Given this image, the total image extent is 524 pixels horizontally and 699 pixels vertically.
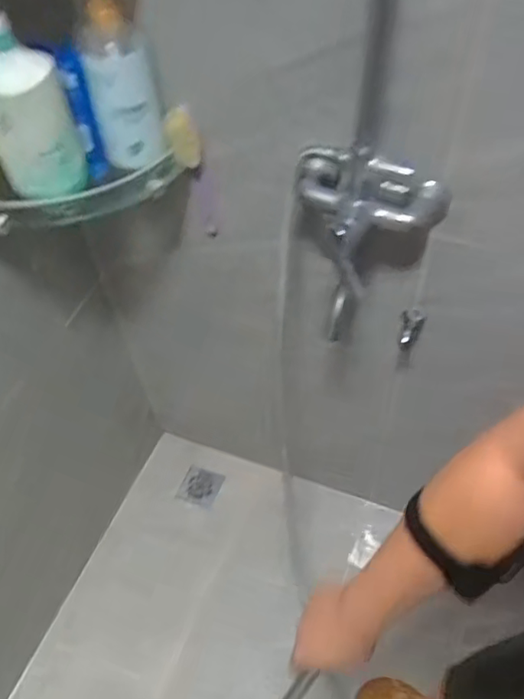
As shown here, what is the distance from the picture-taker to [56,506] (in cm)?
150.0

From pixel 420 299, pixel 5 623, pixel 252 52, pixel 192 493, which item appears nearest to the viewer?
pixel 252 52

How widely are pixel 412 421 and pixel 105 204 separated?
2.547 ft

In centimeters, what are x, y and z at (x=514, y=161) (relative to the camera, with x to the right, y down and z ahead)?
(30.4, -22.2, 72.7)

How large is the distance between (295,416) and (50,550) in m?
0.694

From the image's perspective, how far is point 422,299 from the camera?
3.062ft

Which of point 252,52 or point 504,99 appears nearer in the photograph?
point 504,99

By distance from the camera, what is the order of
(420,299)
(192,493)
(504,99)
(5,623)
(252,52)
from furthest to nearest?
(192,493) → (5,623) → (420,299) → (252,52) → (504,99)

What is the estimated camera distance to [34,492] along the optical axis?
57.69 inches

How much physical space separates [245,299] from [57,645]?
930 mm

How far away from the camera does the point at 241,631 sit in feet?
4.600

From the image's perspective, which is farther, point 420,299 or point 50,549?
point 50,549

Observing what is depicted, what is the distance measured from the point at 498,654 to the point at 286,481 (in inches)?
38.30

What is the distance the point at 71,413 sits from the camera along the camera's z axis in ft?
4.743

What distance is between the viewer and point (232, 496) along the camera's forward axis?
5.286 feet

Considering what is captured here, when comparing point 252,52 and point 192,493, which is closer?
point 252,52

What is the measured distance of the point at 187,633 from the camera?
1.396 metres

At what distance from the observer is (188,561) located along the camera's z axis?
1.522m

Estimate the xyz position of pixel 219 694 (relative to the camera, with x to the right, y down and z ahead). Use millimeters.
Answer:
(-101, 788, 1303)

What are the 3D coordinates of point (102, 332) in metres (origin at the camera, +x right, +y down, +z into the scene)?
(-0.336, -0.028, 1.347)

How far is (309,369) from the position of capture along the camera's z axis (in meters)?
1.246

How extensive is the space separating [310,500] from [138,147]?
3.380 ft

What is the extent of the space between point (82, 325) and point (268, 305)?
0.433m
